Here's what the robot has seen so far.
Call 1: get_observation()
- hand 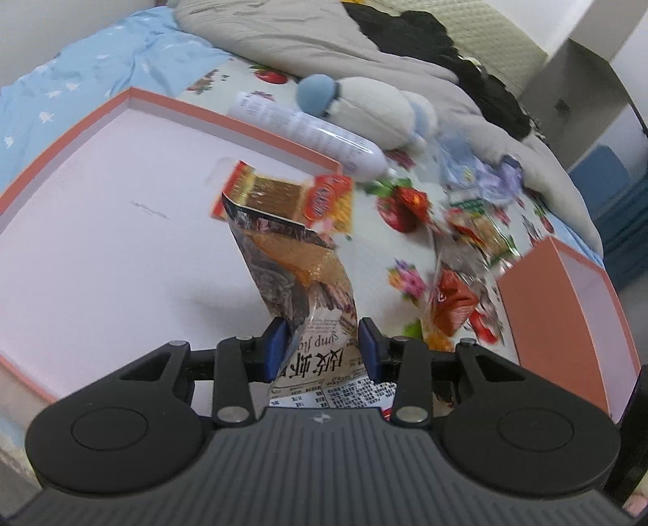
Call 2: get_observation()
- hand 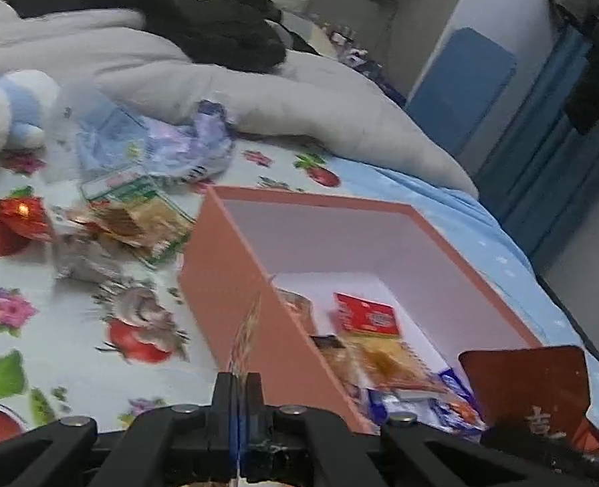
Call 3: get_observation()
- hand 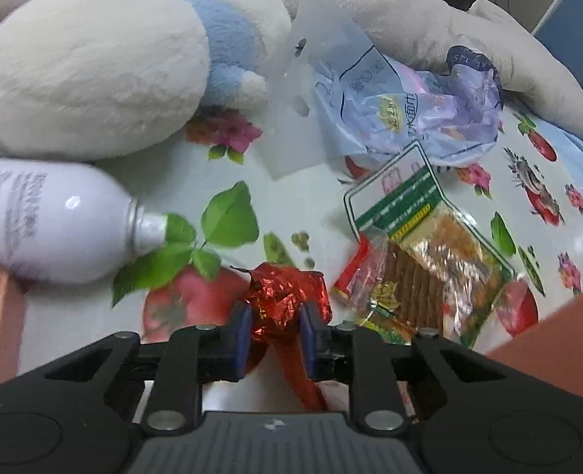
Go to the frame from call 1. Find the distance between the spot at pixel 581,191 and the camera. about 1.393 m
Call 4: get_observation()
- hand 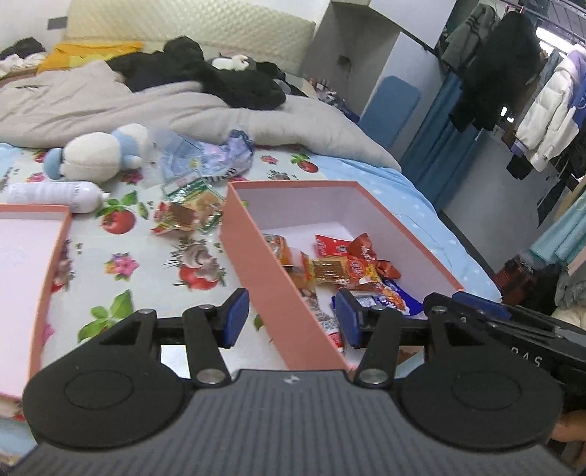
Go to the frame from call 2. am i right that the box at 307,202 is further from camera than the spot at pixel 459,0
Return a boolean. false
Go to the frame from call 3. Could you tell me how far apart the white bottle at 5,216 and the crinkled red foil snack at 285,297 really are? about 0.130 m
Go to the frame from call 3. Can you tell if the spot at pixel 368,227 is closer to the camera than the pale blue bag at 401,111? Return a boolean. true
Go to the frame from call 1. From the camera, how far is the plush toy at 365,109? about 0.370 m
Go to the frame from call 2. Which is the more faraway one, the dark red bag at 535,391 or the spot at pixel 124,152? the spot at pixel 124,152
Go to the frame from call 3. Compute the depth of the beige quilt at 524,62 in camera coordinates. about 0.478 m
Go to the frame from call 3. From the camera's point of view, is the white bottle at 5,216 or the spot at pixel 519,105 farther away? the spot at pixel 519,105
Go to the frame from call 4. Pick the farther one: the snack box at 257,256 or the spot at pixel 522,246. the spot at pixel 522,246
